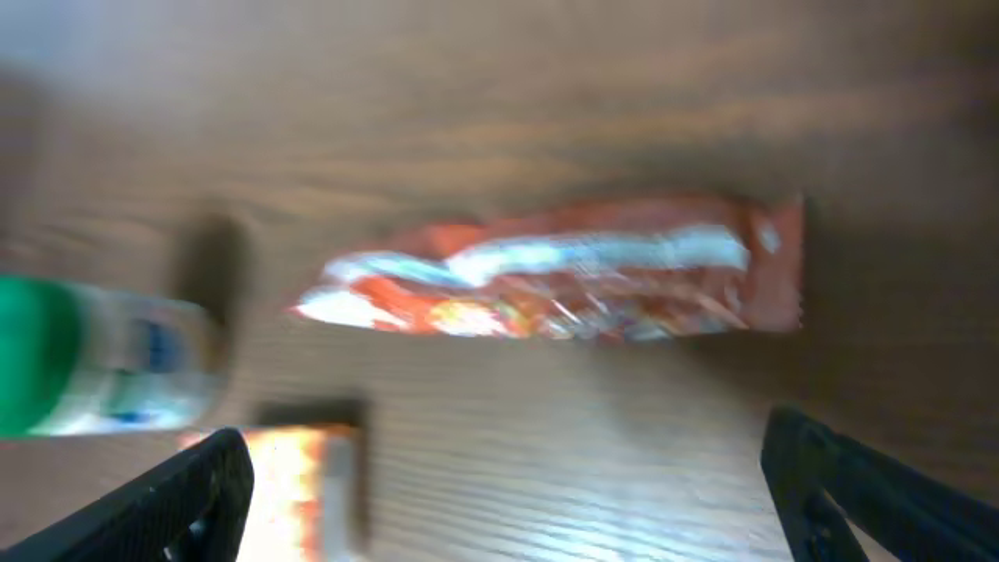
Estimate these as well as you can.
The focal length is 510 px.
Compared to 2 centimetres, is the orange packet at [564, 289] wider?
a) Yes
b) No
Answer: a)
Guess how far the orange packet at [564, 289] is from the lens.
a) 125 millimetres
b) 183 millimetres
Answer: b)
